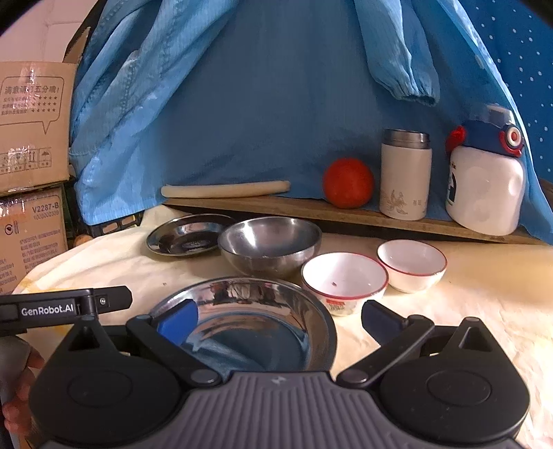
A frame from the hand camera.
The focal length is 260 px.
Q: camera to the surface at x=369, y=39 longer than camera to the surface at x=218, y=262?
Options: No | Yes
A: No
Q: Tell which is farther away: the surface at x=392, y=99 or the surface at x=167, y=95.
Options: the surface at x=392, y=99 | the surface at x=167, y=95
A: the surface at x=167, y=95
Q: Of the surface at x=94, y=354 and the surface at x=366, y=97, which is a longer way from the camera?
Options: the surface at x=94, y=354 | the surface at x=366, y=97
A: the surface at x=366, y=97
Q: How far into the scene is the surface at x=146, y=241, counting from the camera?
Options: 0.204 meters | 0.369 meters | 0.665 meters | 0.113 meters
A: 0.369 meters
